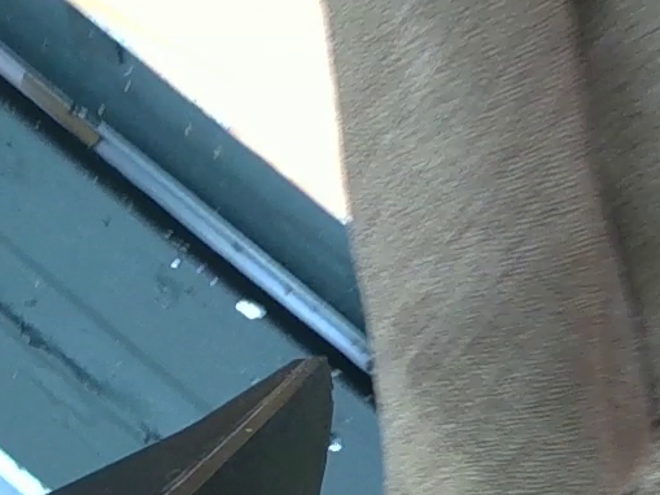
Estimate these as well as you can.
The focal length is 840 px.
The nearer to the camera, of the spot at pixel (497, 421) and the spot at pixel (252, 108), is the spot at pixel (497, 421).
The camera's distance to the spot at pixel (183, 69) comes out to 22.2 cm.
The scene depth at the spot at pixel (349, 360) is 23.6 cm.
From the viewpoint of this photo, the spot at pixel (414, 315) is 16.7 cm away.
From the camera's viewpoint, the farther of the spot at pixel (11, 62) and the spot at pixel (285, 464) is the spot at pixel (11, 62).
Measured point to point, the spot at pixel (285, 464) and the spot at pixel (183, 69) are 12.7 cm apart.
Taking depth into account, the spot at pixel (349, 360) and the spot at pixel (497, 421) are 8.1 cm apart.
